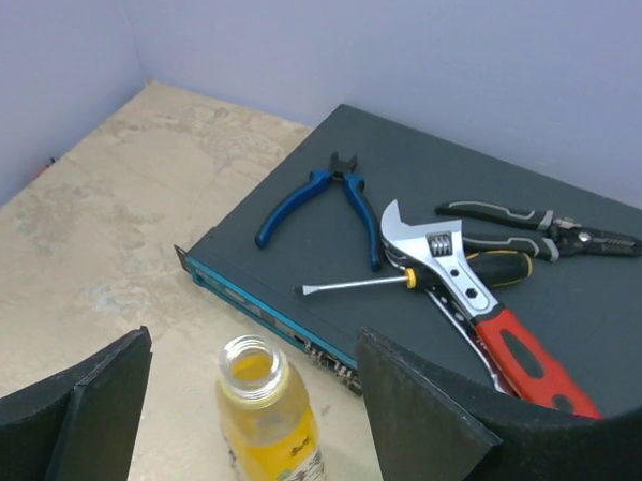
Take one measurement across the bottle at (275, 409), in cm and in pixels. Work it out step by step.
Actual span ≈ 4.3 cm
Endpoints: (221, 419), (308, 403)
Span in the image = √((308 − 221)² + (419 − 403)²) = 88 px
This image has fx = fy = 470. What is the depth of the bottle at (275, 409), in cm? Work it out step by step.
Depth = focal length × actual span ÷ span in the image = 470 × 4.3 ÷ 88 = 23.0 cm
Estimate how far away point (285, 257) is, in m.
0.44
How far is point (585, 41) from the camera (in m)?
0.40
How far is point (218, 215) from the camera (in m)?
0.55
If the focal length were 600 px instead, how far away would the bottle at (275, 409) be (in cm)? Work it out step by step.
Depth = focal length × actual span ÷ span in the image = 600 × 4.3 ÷ 88 = 29.3 cm
